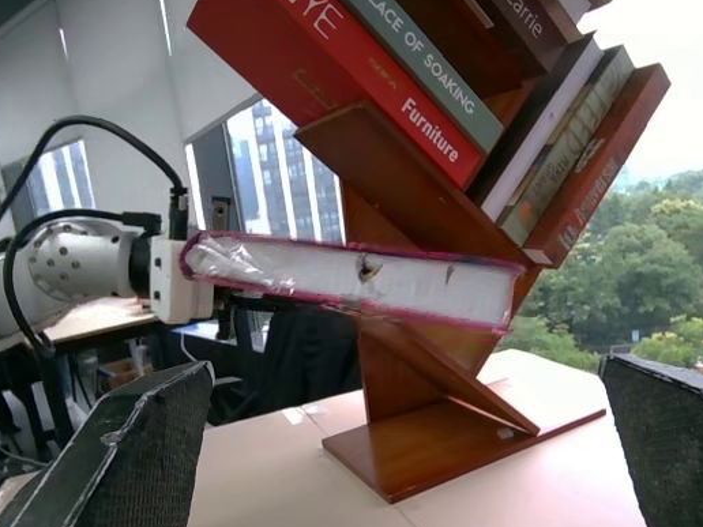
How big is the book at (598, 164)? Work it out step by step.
Real size ≈ 22.3 cm
Edge pixels: (538, 262), (660, 67)
Size in pixels = √((660 − 538)² + (262 − 67)²) = 230 px
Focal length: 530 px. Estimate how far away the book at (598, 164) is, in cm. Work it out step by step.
Distance from the camera = focal length × real size ÷ size in pixels = 530 × 22.3 ÷ 230 = 51.4 cm
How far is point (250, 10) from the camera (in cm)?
37.8
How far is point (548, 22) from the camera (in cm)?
45.3
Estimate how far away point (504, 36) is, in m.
0.45
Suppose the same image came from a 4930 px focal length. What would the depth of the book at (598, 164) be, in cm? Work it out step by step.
Distance from the camera = focal length × real size ÷ size in pixels = 4930 × 22.3 ÷ 230 = 478.0 cm
